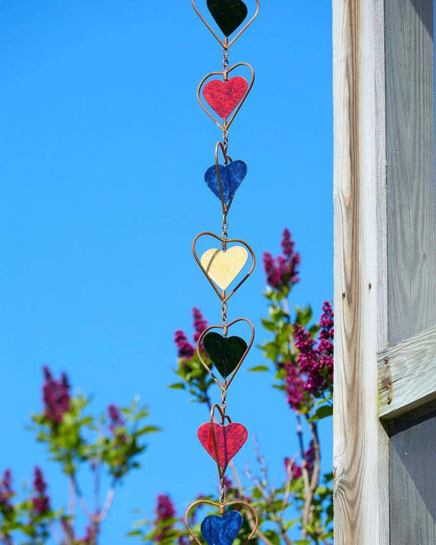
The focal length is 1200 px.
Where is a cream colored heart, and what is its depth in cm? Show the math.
Position in the image: (224, 264)
Edge pixels: (206, 272), (247, 254)
Apparent size = sqrt((247 - 206)**2 + (272 - 254)**2) = 45 px
Physical size ~ 6.4 cm
Depth = focal length * physical size / apparent size = 1200 * 6.4 / 45 = 170.7 cm
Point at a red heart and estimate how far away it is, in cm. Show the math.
Position in the image: (223, 440)
Edge pixels: (198, 438), (245, 441)
Apparent size = sqrt((245 - 198)**2 + (441 - 438)**2) = 47 px
Physical size ~ 6.4 cm
Depth = focal length * physical size / apparent size = 1200 * 6.4 / 47 = 163.4 cm
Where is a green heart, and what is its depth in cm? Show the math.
Position in the image: (224, 352)
Edge pixels: (208, 333), (237, 366)
Apparent size = sqrt((237 - 208)**2 + (366 - 333)**2) = 44 px
Physical size ~ 6.0 cm
Depth = focal length * physical size / apparent size = 1200 * 6.0 / 44 = 163.6 cm
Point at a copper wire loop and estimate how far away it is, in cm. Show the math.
Position in the image: (214, 437)
Edge pixels: (216, 403), (221, 481)
Apparent size = sqrt((221 - 216)**2 + (481 - 403)**2) = 78 px
Physical size ~ 10.5 cm
Depth = focal length * physical size / apparent size = 1200 * 10.5 / 78 = 161.5 cm
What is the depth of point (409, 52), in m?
1.697
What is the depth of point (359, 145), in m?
1.679
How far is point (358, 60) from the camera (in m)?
1.714
